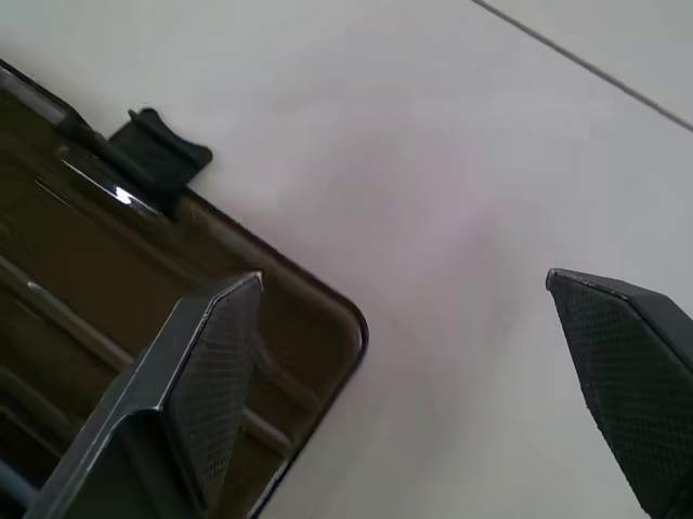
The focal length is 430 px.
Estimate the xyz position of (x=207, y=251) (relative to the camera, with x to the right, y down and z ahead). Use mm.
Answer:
(-45, -3, 143)

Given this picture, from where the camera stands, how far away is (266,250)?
140mm

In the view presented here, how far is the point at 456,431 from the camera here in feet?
0.365

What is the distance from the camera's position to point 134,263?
142 mm

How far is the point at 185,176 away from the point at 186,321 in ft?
0.309

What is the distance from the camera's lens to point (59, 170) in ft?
0.489

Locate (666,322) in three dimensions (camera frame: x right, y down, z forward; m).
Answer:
(0.052, 0.010, 0.067)

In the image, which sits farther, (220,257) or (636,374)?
(220,257)

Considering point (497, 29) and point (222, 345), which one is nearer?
point (222, 345)

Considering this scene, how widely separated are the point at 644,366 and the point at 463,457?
0.055m

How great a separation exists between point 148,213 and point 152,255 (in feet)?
0.050

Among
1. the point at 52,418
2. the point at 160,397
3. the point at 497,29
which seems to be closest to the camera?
the point at 160,397

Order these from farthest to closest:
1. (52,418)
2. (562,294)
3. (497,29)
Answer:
(497,29), (52,418), (562,294)

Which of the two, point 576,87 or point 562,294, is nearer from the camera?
point 562,294

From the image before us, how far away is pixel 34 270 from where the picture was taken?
14.1cm

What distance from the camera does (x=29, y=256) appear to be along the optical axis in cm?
14.2

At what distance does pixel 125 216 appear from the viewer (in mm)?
146

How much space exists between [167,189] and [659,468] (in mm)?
148

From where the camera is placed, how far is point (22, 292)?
139 mm

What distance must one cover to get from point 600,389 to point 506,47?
0.154 metres

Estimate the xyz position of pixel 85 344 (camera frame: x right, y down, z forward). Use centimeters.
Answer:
(-8.2, 2.7, 13.6)

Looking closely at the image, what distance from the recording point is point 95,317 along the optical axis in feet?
0.453

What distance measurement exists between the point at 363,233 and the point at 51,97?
123mm
